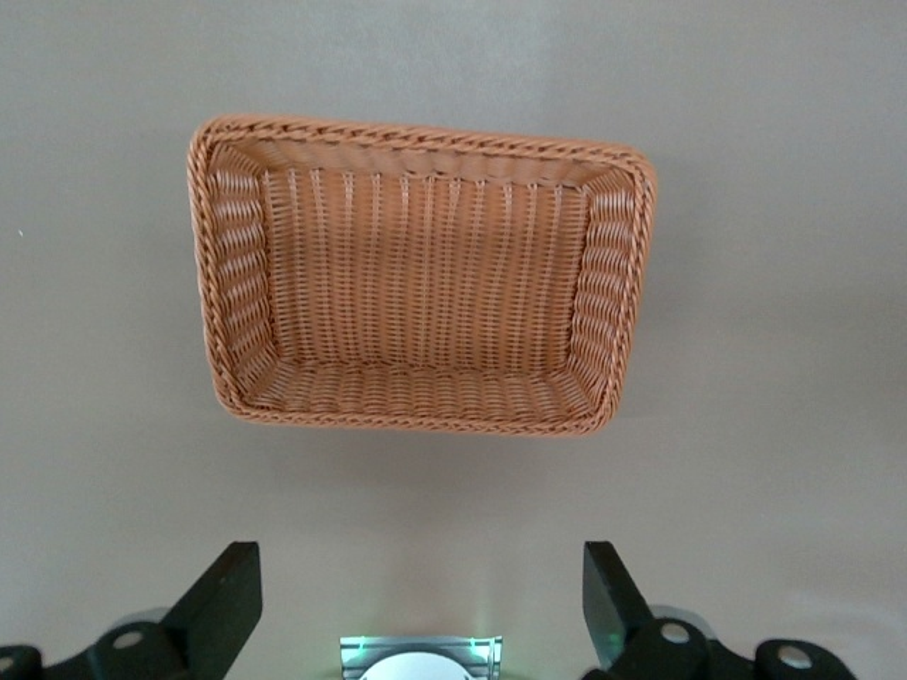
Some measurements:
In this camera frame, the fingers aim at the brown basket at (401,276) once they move up.
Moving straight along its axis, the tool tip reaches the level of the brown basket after 12.9 inches.
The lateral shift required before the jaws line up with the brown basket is 1.6 inches to the left.
